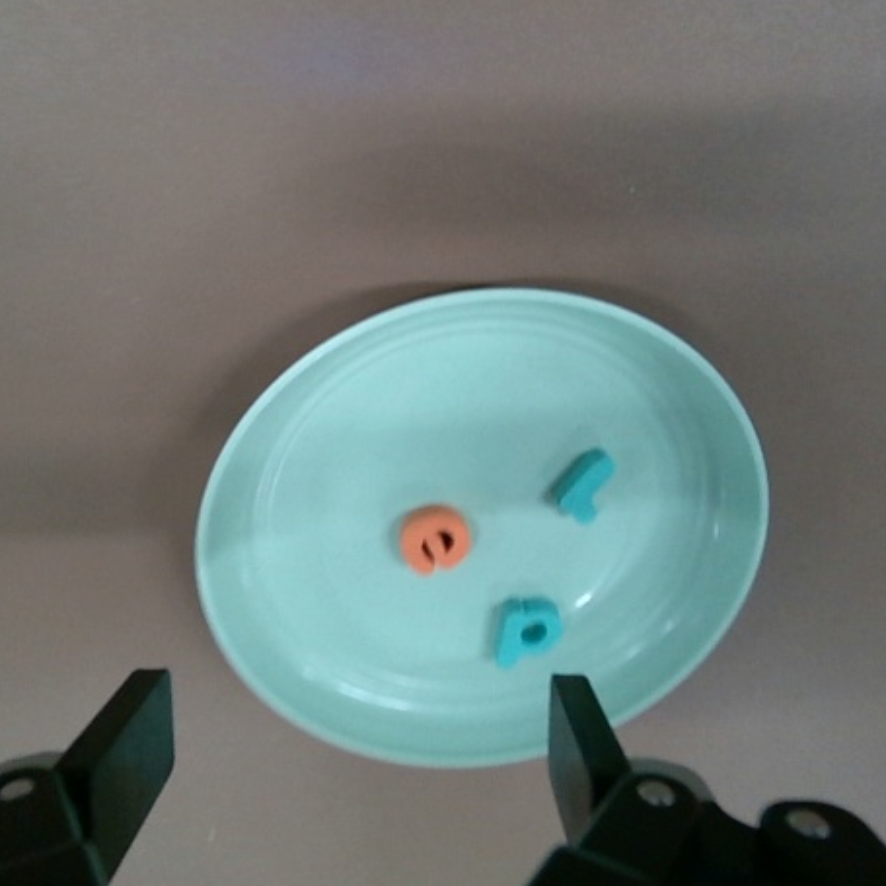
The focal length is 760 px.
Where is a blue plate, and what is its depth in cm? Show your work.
Pixel: (460, 402)
Endpoints: (217, 636), (744, 414)
Apparent size = sqrt((744 - 217)^2 + (636 - 414)^2) = 572 px
Physical size: about 19.5 cm
Depth = focal length * physical size / apparent size = 760 * 19.5 / 572 = 25.9 cm
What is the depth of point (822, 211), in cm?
24.4
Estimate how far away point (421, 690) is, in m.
0.309
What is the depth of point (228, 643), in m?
0.268
